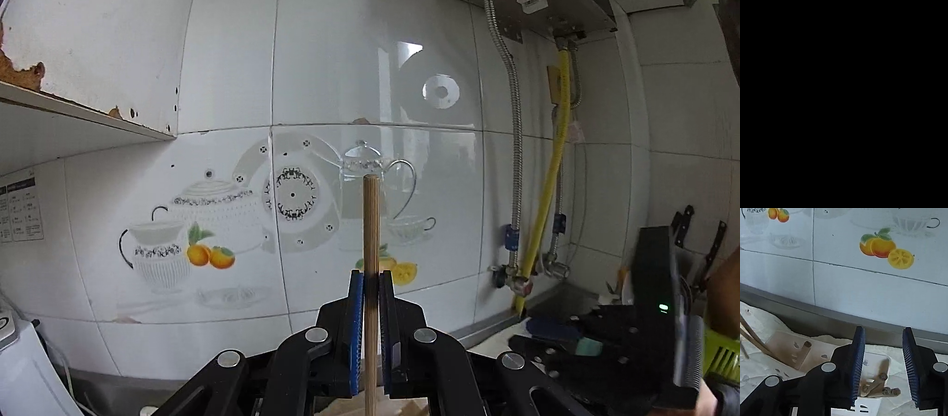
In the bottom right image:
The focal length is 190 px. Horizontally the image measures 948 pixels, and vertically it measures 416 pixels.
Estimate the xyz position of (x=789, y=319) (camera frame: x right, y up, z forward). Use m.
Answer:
(-0.138, -0.021, 0.460)

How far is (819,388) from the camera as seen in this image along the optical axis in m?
0.073

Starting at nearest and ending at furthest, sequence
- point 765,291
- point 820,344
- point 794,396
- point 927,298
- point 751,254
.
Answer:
point 794,396
point 820,344
point 927,298
point 751,254
point 765,291

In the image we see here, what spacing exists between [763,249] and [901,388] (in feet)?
1.479

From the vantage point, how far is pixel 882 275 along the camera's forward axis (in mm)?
334

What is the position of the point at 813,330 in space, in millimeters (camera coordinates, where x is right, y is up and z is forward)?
(-74, -45, 446)

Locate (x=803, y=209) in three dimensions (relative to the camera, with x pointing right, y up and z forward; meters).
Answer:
(-0.087, 0.194, 0.321)

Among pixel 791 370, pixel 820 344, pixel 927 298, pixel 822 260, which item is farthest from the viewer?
pixel 822 260

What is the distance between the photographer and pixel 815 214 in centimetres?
31.9

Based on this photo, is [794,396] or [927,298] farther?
[927,298]

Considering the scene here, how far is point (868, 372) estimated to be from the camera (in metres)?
0.285

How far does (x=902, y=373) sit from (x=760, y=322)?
1.285 feet

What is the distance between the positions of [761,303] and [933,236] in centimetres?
44.3

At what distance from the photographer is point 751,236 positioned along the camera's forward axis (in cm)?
40.9

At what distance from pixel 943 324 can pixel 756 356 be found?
1.459 feet

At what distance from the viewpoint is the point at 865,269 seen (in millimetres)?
341

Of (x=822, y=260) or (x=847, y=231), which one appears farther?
(x=822, y=260)

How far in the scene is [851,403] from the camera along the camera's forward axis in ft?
0.242

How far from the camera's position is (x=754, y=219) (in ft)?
1.245

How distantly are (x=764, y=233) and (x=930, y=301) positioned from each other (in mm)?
395

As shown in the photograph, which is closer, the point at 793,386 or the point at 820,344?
the point at 793,386

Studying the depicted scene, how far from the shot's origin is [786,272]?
41.9cm

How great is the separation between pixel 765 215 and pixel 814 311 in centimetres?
24.9
